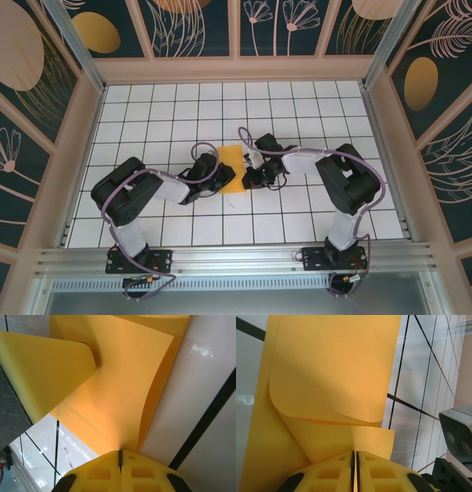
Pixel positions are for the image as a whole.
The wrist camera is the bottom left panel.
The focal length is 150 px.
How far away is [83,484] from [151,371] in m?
0.055

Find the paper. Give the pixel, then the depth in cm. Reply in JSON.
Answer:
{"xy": [118, 388], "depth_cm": 7.9}

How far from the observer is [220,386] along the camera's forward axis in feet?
0.174

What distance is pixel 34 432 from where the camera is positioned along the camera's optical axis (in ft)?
0.610

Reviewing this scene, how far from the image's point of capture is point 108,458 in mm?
78

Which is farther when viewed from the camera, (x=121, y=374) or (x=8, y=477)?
(x=8, y=477)

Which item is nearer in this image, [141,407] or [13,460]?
[141,407]

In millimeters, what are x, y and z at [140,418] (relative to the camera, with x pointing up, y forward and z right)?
(-7, 76, 12)

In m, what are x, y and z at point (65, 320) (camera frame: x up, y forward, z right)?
(0.053, 0.090, -0.033)

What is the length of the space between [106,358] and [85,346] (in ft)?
0.040

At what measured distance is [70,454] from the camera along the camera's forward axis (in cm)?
14.0

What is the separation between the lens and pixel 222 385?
0.053m

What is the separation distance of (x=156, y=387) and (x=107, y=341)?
0.110 ft

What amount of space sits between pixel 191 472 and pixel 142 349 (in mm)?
62

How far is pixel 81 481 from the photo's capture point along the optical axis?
5.8cm

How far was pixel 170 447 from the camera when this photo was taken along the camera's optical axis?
72mm

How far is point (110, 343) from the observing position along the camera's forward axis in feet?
0.238

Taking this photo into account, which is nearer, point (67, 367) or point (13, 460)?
point (67, 367)
